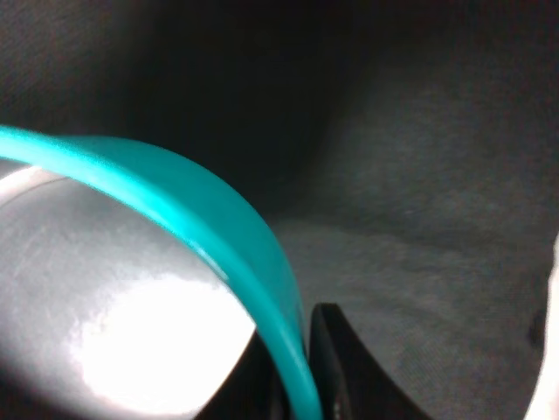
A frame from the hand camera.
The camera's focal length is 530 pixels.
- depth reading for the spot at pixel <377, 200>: 256 mm.
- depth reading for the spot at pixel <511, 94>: 248 mm.
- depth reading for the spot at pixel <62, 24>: 229 mm.
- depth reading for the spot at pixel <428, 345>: 276 mm.
